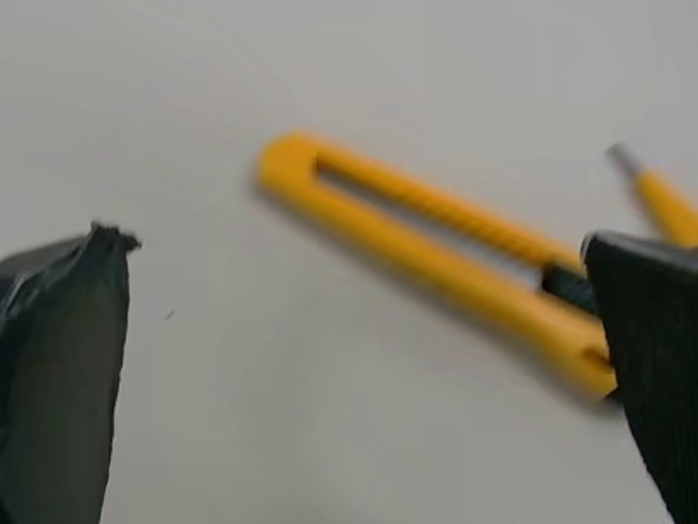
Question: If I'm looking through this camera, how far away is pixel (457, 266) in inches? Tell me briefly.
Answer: Pixel (457, 266) appears at a camera distance of 7.9 inches.

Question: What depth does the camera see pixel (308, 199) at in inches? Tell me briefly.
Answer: The camera is separated from pixel (308, 199) by 8.5 inches.

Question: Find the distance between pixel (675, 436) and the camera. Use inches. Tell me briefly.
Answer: The camera sees pixel (675, 436) at a depth of 3.0 inches.

